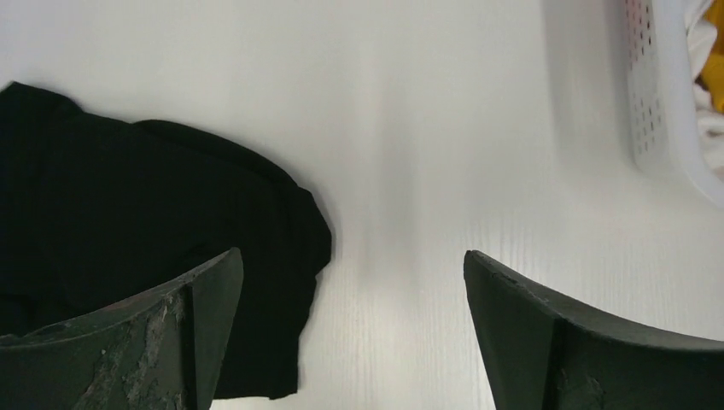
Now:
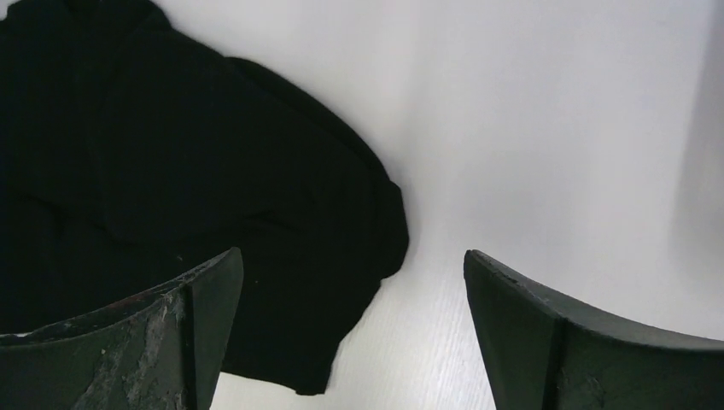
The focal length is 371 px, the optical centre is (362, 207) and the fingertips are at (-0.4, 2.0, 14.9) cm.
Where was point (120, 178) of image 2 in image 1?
[68, 257]
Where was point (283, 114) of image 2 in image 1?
[192, 158]
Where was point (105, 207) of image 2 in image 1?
[63, 287]
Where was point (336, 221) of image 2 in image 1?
[262, 238]
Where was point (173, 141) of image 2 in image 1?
[104, 211]
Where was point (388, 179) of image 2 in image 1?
[298, 187]
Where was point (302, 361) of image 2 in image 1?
[265, 364]
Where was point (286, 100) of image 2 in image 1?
[192, 145]
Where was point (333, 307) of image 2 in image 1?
[281, 312]
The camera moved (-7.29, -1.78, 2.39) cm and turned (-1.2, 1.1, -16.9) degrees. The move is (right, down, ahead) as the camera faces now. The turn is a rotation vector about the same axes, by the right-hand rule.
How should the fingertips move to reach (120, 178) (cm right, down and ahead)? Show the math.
Same point in image 1: (68, 257)
Lens distortion: small
Without the rotation = (68, 257) rotated by (1.2, -1.1, 16.9) degrees = (56, 160)
Parallax in x = 56 - 120 = -64 px
Pixels from centre = 56 - 362 = -306 px
Depth = (focal length · move right - pixels from centre · move ahead) / parallax = (371 · (-7.29) - (-306) · 2.39) / (-64) = (-2704.59 - (-731.34)) / (-64) = -1973.25 / (-64) = 30.8 cm
Right of the camera ≈ -20.4 cm
Down from the camera ≈ -2.5 cm
Offset = (right, down, depth) - fingertips = (-20.4, -2.5, 30.8) - (-0.4, 2.0, 14.9) = (-20.0, -4.5, 15.9) cm
Between the fingers? no
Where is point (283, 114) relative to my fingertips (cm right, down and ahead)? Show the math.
Same point in image 1: (192, 158)
Lens distortion: small
Without the rotation = (192, 158) rotated by (1.2, -1.1, 16.9) degrees = (206, 101)
Parallax in x = 206 - 283 = -77 px
Pixels from centre = 206 - 362 = -156 px
Depth = (focal length · move right - pixels from centre · move ahead) / parallax = (371 · (-7.29) - (-156) · 2.39) / (-77) = (-2704.59 - (-372.84)) / (-77) = -2331.75 / (-77) = 30.3 cm
Right of the camera = (x - centre x) · depth / focal length = (283 - 362) · 30.3 / 371 = -6.5 cm
Down from the camera = (y - centre y) · depth / focal length = (114 - 207) · 30.3 / 371 = -7.6 cm
Offset = (right, down, depth) - fingertips = (-6.5, -7.6, 30.3) - (-0.4, 2.0, 14.9) = (-6.1, -9.6, 15.4) cm
Between the fingers? no
